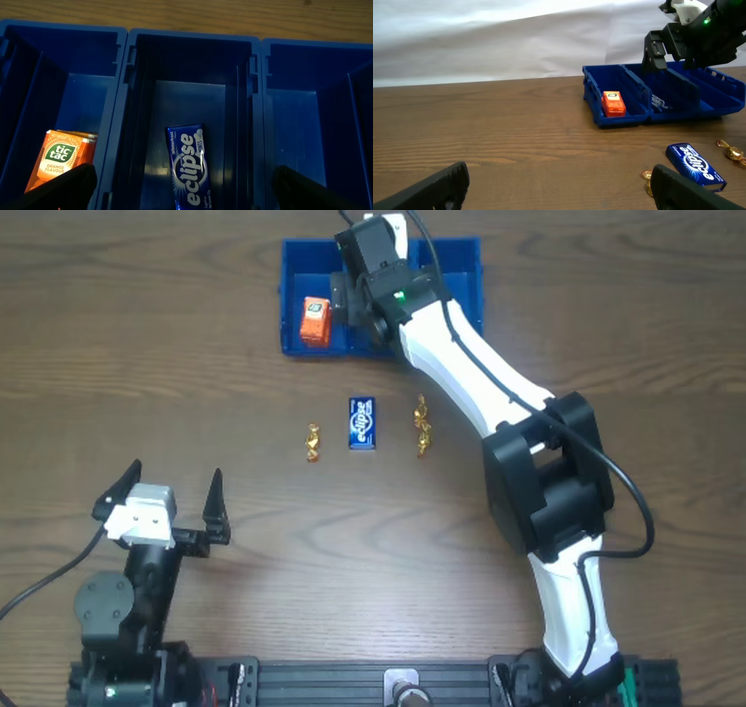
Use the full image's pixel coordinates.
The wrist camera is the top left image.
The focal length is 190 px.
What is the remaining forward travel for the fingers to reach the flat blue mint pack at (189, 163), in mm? Roughly 51 mm.
